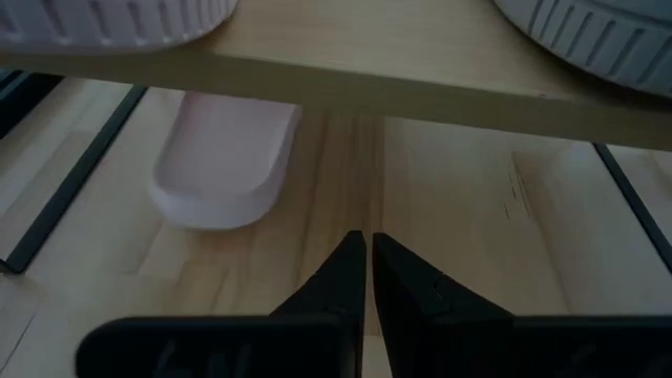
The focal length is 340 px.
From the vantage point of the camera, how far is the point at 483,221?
0.24 metres

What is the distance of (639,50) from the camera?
0.07m

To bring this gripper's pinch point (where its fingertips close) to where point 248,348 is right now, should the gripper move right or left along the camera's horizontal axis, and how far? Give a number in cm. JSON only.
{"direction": "left", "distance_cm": 1.9}

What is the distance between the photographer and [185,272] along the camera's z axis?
0.639ft

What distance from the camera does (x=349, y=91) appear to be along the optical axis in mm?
83

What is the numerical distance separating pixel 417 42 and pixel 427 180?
6.98 inches

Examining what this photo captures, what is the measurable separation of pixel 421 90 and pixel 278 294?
0.15m

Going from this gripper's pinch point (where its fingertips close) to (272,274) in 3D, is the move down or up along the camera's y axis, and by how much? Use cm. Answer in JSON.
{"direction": "down", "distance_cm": 2.9}

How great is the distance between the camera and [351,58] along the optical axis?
8.3 centimetres

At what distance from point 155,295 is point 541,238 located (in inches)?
9.79

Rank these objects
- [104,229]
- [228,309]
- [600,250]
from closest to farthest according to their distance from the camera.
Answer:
1. [228,309]
2. [104,229]
3. [600,250]

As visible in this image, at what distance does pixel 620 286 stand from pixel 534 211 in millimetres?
68

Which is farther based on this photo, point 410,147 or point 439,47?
point 410,147

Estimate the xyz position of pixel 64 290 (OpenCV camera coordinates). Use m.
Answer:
(-0.148, 0.053, 0.182)

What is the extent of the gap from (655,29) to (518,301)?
17.7cm

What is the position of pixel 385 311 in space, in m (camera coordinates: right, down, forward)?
(0.012, 0.030, 0.087)

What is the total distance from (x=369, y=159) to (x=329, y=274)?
198 millimetres

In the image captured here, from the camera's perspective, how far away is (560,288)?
21.4cm

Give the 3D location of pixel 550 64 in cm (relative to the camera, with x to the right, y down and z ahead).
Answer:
(5.7, -3.4, 9.1)

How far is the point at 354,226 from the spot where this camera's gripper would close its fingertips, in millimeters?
117

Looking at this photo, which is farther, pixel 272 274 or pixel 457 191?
pixel 457 191

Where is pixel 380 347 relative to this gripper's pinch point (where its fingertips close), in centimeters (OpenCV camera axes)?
(1.3, 6.4, 7.2)

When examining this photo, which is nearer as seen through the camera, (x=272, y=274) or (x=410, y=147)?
(x=272, y=274)

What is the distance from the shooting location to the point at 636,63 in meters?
0.07

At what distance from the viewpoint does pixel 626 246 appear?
0.791ft

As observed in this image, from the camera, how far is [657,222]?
25.9cm

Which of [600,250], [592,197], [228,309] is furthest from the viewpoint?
[592,197]
